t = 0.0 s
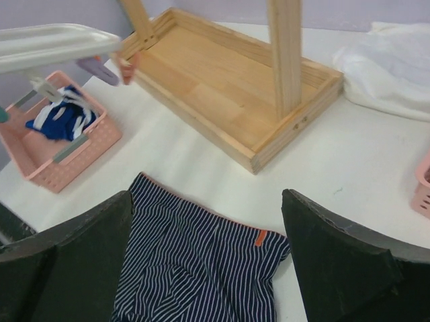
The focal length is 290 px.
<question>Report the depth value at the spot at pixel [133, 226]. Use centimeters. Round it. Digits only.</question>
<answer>51</answer>
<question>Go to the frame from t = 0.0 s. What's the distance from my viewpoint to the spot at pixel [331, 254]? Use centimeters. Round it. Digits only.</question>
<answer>9</answer>
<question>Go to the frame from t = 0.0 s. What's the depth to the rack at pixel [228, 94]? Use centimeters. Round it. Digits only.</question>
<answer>64</answer>
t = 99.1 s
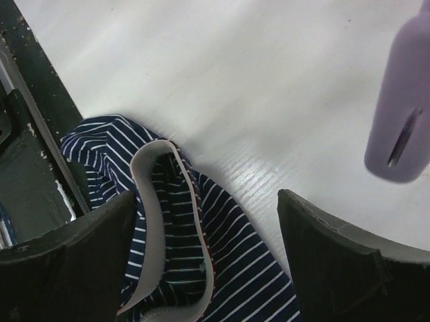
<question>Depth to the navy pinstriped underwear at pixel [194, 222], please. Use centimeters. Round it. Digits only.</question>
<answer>19</answer>
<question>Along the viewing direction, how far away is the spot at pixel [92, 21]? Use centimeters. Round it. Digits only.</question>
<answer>27</answer>
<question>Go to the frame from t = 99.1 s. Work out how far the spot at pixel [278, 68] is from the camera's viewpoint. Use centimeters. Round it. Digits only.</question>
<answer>20</answer>
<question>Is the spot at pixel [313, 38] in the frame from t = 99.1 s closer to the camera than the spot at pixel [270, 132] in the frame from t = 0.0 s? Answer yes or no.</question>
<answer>Yes.</answer>
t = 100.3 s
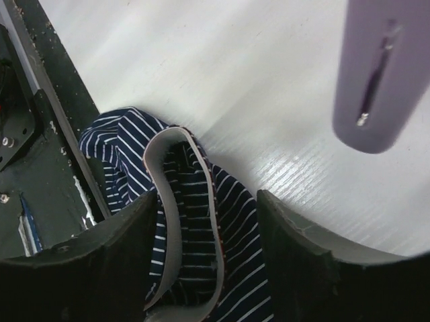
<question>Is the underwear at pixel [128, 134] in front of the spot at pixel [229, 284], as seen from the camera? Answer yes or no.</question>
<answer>No.</answer>
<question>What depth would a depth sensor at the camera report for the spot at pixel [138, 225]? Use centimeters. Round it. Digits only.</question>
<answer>11</answer>
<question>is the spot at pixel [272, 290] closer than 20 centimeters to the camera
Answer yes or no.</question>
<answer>Yes.</answer>
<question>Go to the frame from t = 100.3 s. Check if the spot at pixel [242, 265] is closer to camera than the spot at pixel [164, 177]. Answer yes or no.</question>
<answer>Yes.</answer>
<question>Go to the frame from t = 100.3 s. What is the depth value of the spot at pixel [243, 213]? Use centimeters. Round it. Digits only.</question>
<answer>16</answer>
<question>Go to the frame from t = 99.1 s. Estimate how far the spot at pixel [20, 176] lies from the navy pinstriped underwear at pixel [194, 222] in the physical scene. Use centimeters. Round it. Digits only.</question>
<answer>17</answer>
